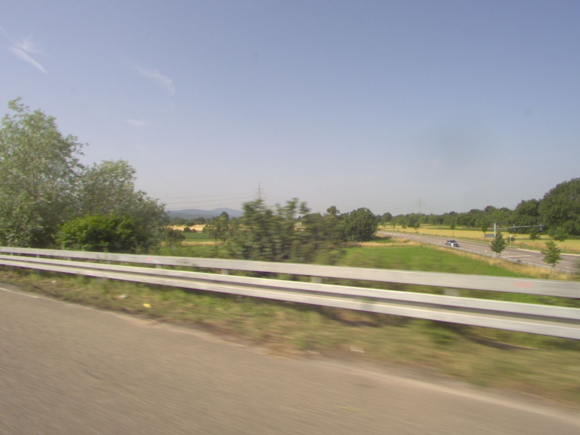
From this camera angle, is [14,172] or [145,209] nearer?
[14,172]

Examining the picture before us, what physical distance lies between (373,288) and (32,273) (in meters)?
10.7

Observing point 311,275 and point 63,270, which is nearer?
point 311,275

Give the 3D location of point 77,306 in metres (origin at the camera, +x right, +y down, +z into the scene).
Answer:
(-4.35, 1.75, 7.65)

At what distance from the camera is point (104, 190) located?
2003 centimetres

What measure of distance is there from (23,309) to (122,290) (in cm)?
183

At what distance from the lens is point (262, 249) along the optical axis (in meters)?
9.68

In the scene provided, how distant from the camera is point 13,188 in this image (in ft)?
56.2

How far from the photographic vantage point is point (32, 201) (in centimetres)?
1552

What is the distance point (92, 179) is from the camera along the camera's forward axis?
64.8 ft

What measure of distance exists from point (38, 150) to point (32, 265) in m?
9.07

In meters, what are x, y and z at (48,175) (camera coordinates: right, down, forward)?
(-10.97, -1.84, 17.02)

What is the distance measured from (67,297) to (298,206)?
19.7 ft

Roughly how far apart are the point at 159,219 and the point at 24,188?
7124 mm

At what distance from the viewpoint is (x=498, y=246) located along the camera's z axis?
56.4m

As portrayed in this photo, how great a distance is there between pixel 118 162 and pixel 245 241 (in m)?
12.4

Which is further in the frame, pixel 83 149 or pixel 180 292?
pixel 83 149

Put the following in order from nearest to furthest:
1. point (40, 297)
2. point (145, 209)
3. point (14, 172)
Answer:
point (40, 297), point (14, 172), point (145, 209)

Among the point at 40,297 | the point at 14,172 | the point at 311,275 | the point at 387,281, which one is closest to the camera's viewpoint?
the point at 387,281

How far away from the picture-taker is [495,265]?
2176 inches

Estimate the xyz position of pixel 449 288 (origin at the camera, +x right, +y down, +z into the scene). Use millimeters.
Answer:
(2005, 869, 4712)

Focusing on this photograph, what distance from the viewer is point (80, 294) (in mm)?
8506

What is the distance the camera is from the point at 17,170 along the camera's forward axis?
56.3ft
